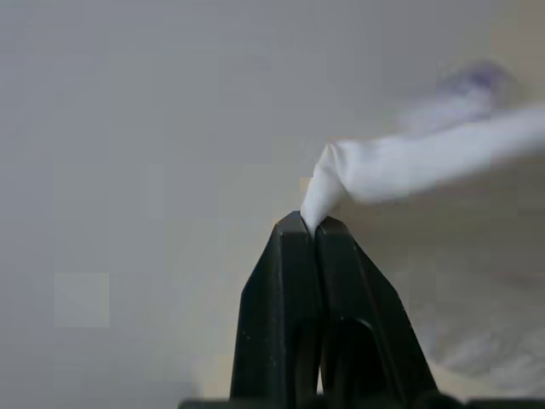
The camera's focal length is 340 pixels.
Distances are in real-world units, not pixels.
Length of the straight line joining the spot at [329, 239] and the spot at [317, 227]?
Around 0.6cm, point to point.
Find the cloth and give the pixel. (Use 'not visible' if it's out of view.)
[357, 169]
